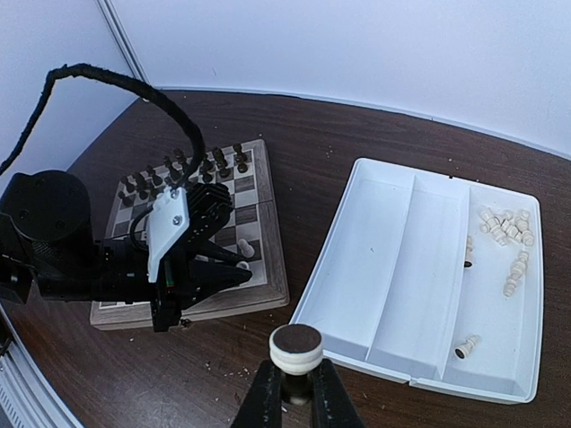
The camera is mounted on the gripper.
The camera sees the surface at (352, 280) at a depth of 355 mm.
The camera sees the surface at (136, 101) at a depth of 778 mm.
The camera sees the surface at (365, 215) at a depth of 406 mm.
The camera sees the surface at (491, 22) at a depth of 334 mm.
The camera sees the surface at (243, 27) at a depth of 556 mm.
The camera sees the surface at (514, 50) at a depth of 344 mm.
